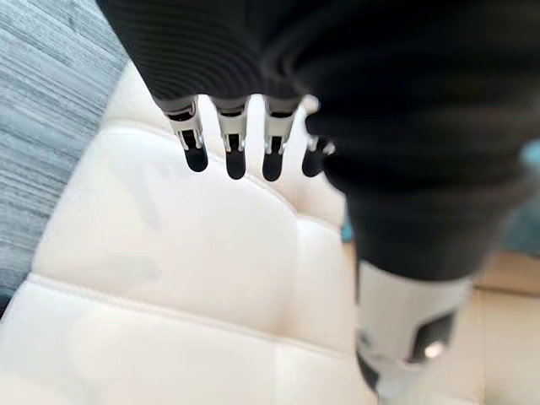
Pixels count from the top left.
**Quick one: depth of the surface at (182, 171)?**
Approx. 28.1 cm

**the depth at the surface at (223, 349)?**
Approx. 27.6 cm

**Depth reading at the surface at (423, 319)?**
Approx. 7.0 cm

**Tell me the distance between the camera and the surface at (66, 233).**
Approx. 24.6 cm

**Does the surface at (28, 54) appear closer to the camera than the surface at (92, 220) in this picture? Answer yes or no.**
No

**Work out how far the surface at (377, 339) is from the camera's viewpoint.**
Approx. 8.2 cm

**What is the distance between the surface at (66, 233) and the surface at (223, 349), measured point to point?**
Approx. 18.8 cm

